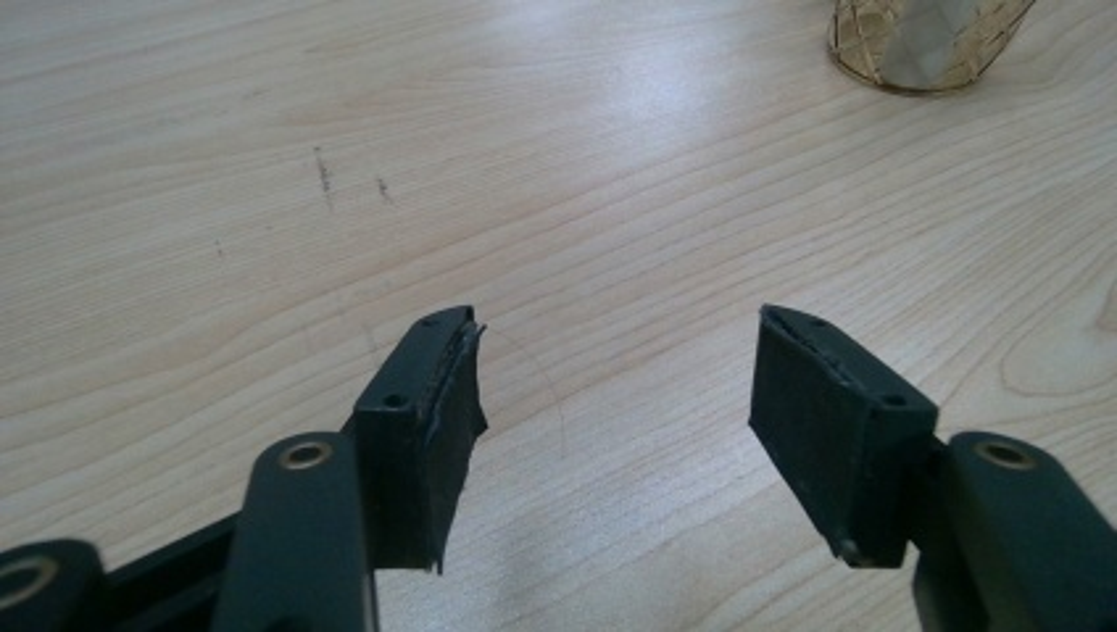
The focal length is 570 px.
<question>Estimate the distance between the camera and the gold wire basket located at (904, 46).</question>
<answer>about 0.233 m</answer>
